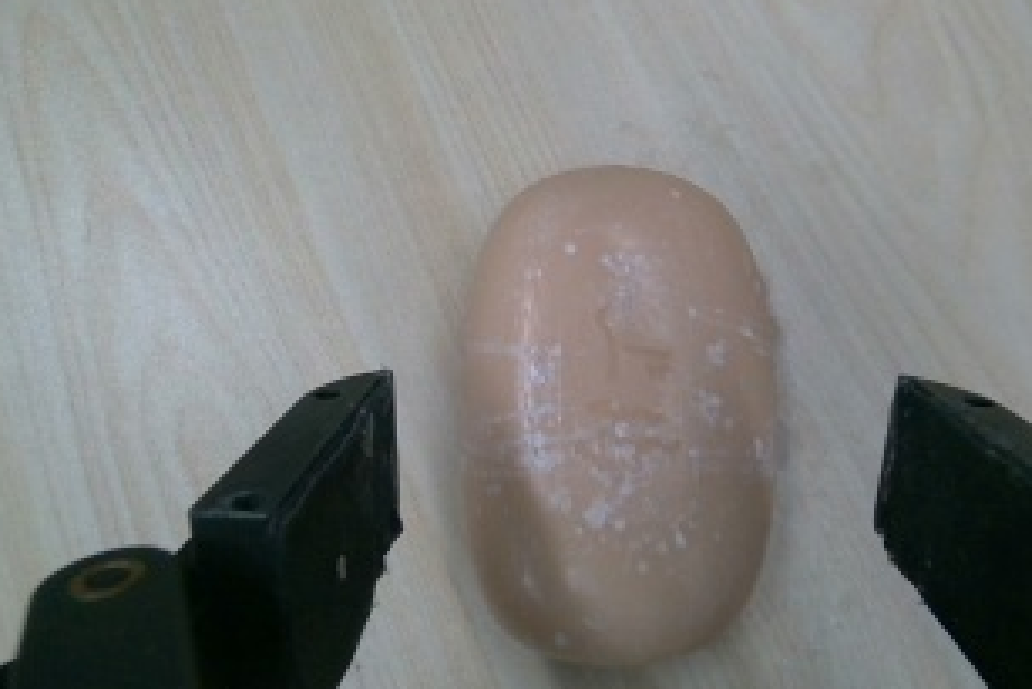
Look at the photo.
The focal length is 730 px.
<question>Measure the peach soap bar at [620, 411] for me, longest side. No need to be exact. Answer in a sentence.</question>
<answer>Judging from the image, the peach soap bar at [620, 411] is about 4 inches long.</answer>
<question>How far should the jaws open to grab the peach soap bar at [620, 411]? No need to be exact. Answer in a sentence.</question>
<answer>The peach soap bar at [620, 411] has a width of 2 inches.</answer>
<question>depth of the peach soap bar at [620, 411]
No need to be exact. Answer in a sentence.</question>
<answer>Seen from the camera, the peach soap bar at [620, 411] lies at a depth of 5 inches.</answer>
